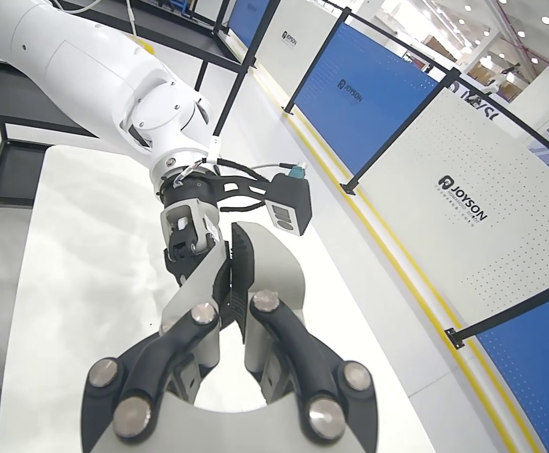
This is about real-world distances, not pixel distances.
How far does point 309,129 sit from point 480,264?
130.5 centimetres

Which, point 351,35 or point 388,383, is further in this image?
point 351,35

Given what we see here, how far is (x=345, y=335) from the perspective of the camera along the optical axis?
1.629ft

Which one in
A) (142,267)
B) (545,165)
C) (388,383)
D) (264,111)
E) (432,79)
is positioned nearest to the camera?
(142,267)

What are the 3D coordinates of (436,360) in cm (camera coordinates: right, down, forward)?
(74.2, 61.1, 129.2)

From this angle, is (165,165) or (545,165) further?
(545,165)

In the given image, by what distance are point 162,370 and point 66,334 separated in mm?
304

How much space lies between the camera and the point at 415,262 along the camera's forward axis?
1.576 meters

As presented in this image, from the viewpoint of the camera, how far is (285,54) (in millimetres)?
1968

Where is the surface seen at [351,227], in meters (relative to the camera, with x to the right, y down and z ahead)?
(0.441, -0.003, 1.565)

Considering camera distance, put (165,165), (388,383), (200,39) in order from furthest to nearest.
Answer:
(200,39)
(388,383)
(165,165)

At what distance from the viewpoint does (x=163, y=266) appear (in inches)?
16.08

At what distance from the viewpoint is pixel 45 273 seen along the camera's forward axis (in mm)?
292

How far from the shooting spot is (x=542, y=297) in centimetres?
121.4

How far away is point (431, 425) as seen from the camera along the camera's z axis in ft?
3.470

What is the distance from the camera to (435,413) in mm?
1101

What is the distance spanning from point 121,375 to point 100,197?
427 mm

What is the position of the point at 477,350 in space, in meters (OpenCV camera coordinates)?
(1.018, 0.616, 1.406)

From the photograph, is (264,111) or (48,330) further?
(264,111)

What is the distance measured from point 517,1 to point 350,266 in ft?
13.908

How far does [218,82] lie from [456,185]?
61.77 inches

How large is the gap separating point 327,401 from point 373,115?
72.92 inches

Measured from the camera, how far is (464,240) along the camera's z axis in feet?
4.617
